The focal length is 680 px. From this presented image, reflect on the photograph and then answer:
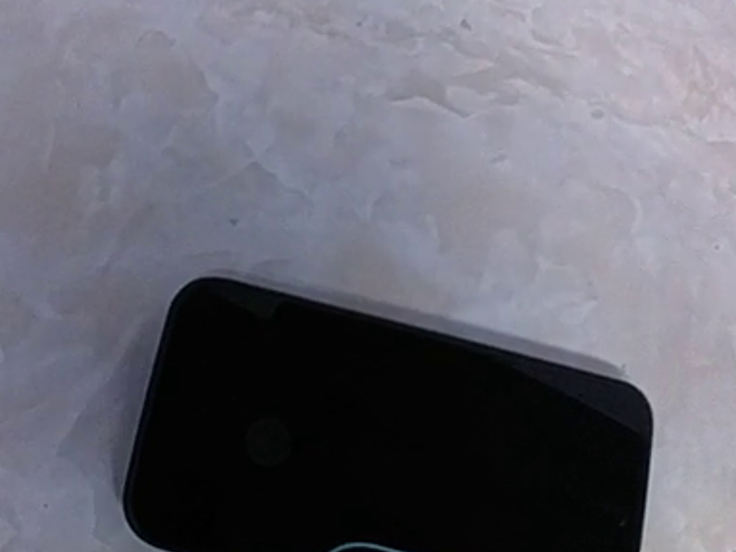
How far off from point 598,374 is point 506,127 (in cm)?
8.7

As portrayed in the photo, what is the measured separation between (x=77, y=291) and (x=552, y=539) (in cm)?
14.7

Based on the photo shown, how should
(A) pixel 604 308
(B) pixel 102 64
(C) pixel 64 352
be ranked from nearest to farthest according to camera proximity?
(C) pixel 64 352
(B) pixel 102 64
(A) pixel 604 308

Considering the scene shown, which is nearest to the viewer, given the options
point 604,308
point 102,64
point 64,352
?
point 64,352

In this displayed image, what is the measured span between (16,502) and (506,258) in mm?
158

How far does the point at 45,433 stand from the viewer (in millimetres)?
156

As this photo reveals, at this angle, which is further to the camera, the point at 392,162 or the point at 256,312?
the point at 392,162

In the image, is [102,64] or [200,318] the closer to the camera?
[200,318]

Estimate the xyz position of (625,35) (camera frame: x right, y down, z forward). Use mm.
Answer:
(109, -103, 263)

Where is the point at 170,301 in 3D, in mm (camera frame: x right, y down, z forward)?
(-53, 6, 176)

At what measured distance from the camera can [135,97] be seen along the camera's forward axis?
0.629 feet

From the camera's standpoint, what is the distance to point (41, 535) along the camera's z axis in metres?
0.147

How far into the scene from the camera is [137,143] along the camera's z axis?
187 millimetres

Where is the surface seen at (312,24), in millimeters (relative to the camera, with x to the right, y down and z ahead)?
(-18, -85, 217)

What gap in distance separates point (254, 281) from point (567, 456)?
0.101 meters

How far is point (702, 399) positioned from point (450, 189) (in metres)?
0.115

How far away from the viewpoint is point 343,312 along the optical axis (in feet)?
0.592

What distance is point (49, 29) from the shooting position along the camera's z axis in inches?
7.52

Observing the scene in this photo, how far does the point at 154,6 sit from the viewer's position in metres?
0.204

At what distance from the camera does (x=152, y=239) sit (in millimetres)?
180

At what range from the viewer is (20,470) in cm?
15.1

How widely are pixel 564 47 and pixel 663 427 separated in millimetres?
146
